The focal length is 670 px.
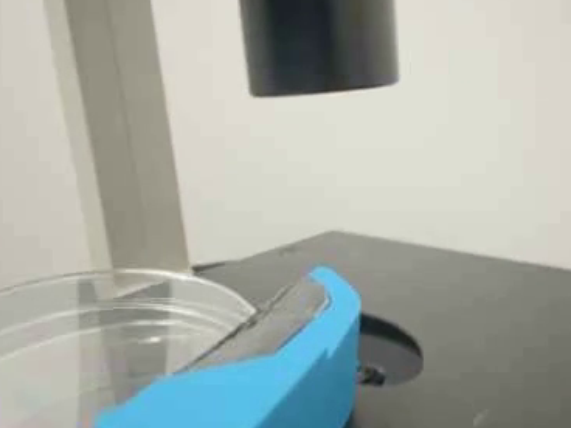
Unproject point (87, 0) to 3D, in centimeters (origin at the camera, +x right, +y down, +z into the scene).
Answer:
(-8.6, -9.3, 30.3)

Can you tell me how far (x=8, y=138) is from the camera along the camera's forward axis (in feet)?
2.889

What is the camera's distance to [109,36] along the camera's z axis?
1.022ft

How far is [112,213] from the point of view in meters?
0.328

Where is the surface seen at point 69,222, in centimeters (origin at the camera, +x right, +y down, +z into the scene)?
(-28.2, 1.1, 90.6)

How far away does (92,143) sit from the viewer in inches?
12.49

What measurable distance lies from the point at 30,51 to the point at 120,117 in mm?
587

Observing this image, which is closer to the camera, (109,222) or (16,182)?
(109,222)

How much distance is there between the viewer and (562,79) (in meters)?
0.404

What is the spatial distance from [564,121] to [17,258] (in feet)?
2.482

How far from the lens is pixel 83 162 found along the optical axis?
325 mm

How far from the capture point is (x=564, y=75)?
40.3 cm

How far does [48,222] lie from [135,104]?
2.083 ft

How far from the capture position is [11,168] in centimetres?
89.2

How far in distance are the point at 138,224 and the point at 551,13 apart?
0.270 metres

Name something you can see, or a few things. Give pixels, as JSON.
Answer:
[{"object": "dish", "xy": [61, 345]}, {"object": "stage", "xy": [497, 388]}]
